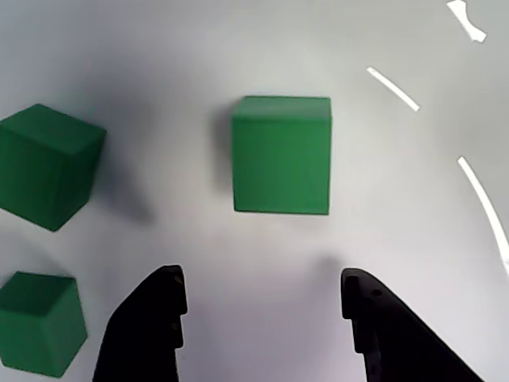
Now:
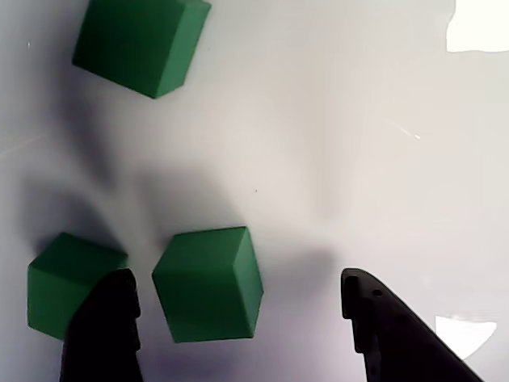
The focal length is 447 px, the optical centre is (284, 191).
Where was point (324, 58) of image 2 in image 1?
hidden
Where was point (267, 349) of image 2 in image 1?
out of view
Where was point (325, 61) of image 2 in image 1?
hidden
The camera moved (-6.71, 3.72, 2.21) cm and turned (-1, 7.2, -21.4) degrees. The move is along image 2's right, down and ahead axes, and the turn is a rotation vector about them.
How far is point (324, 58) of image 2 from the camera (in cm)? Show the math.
Same point in image 1: hidden, so can't triangulate
Depth by eye ~ 10.0 cm
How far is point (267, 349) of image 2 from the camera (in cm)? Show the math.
Same point in image 1: out of view, so can't triangulate
Depth by eye ~ 12.9 cm
